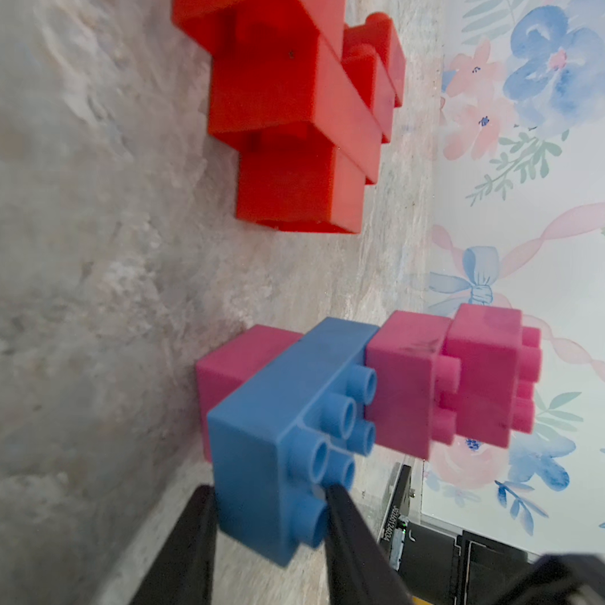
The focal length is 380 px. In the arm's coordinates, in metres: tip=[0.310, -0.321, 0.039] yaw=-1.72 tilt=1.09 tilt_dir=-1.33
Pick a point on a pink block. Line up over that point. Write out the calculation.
Pink block: pixel (239, 359)
Where the gripper would land: (193, 468)
Error right in the picture ≈ 0.009 m
Error up in the picture ≈ 0.029 m
Picture right, in the arm's axes = (cos(yaw), sin(yaw)) = (cos(-1.72), sin(-1.72)) = (-0.149, -0.989)
Picture up, in the arm's axes = (-sin(yaw), cos(yaw)) = (0.989, -0.149)
Move = error right × picture right + error up × picture up = 0.009 × (-0.149, -0.989) + 0.029 × (0.989, -0.149) = (0.027, -0.013) m
Target = tip + move = (0.310, -0.321) + (0.027, -0.013) = (0.337, -0.334) m
Length of the move = √(0.027² + (-0.013)²) = 0.030 m
Already lined up (within 0.02 m)? 0.030 ≥ 0.02, so no
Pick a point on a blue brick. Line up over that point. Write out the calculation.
Blue brick: pixel (288, 428)
Where the gripper would land: (193, 468)
Error right in the picture ≈ -0.012 m (measured in the arm's xy plane; from this camera angle, the point appears right of the landing spot)
Error up in the picture ≈ 0.026 m
Picture right, in the arm's axes = (cos(yaw), sin(yaw)) = (cos(-1.72), sin(-1.72)) = (-0.149, -0.989)
Picture up, in the arm's axes = (-sin(yaw), cos(yaw)) = (0.989, -0.149)
Move = error right × picture right + error up × picture up = -0.012 × (-0.149, -0.989) + 0.026 × (0.989, -0.149) = (0.028, 0.008) m
Target = tip + move = (0.310, -0.321) + (0.028, 0.008) = (0.338, -0.313) m
Length of the move = √(0.028² + 0.008²) = 0.029 m
Already lined up (within 0.02 m)? 0.029 ≥ 0.02, so no
